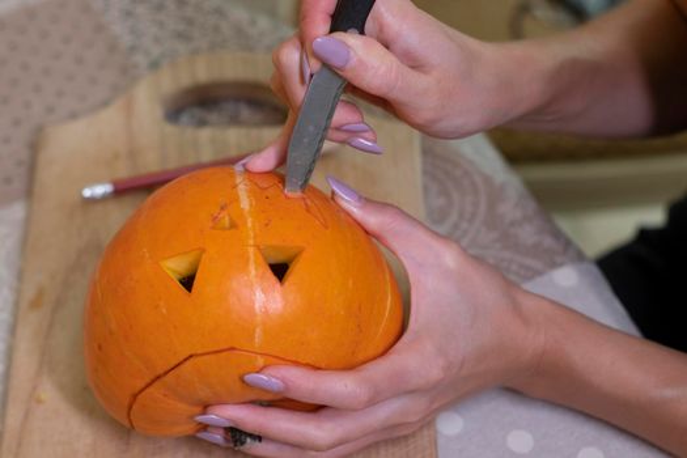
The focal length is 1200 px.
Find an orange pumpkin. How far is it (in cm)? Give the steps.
Location: (229, 299)
Endpoints: (85, 346), (376, 246)
Apparent size = √((376 - 85)² + (346 - 246)²) = 308 px
True size ≈ 15.0 cm
Depth = focal length × true size / apparent size = 1200 × 15.0 / 308 = 58.4 cm
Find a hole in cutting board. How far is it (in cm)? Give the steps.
Location: (225, 106)
Endpoints: (164, 106), (283, 106)
Apparent size = 283 - 164 = 119 px
True size ≈ 8.5 cm
Depth = focal length × true size / apparent size = 1200 × 8.5 / 119 = 85.7 cm
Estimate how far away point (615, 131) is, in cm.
83.1
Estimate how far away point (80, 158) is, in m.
0.799
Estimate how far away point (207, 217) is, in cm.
58.7
